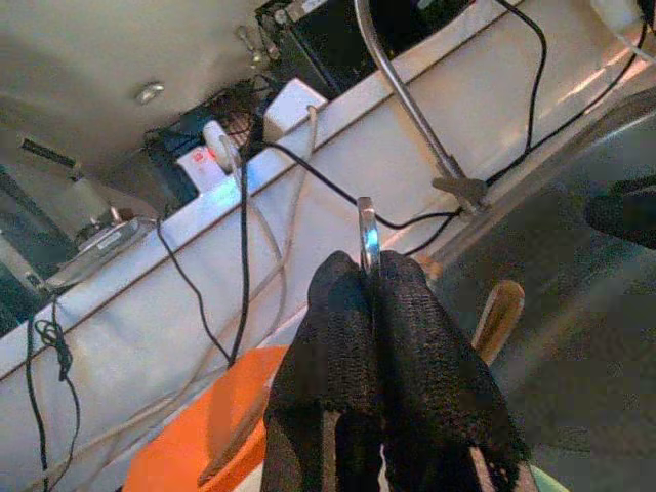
Prompt: Quick sanity check: the thin metal spoon seen at column 368, row 233 more than 6 cm out from the camera? Write 1 for yes and 0 for no.
Response: 1

Prompt: Please tell me the depth of the spot at column 248, row 168 as seen from the camera. Report lengths in centimetres. Leave out the unit.
Response: 51.7

Prompt: Find the depth of the spot at column 494, row 118. Report lengths in centimetres. Leave out the unit.
Response: 62.1

Prompt: Say the depth of the spot at column 97, row 423. Report lengths in centimetres. Leave out the unit.
Response: 50.0

